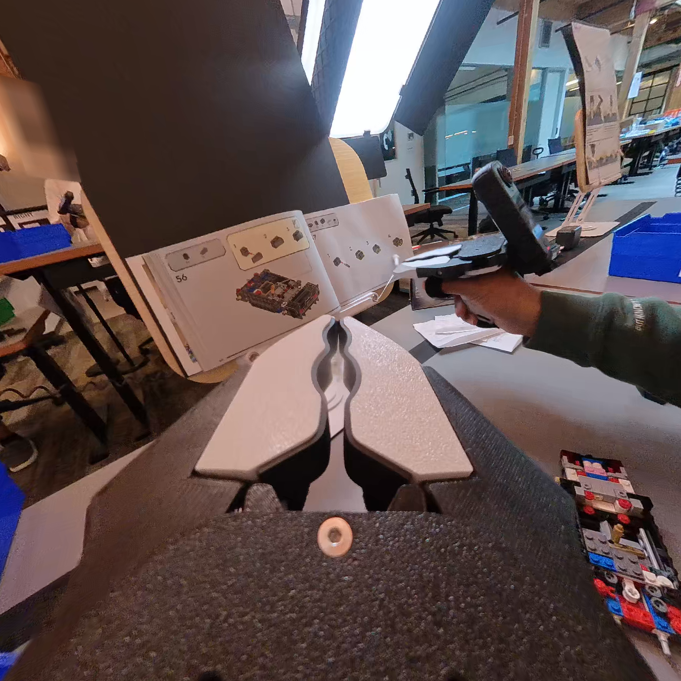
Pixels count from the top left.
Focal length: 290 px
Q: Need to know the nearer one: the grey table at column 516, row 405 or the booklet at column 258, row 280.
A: the booklet
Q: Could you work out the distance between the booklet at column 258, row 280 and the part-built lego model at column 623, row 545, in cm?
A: 40.2 centimeters
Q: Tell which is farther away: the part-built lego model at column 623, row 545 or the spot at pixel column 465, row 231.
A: the spot at pixel column 465, row 231
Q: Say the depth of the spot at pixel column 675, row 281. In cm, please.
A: 59.9 centimeters
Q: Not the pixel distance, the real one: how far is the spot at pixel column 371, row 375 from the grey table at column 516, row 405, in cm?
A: 39.3 centimeters
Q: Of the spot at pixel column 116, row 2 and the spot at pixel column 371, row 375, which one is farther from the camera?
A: the spot at pixel column 116, row 2
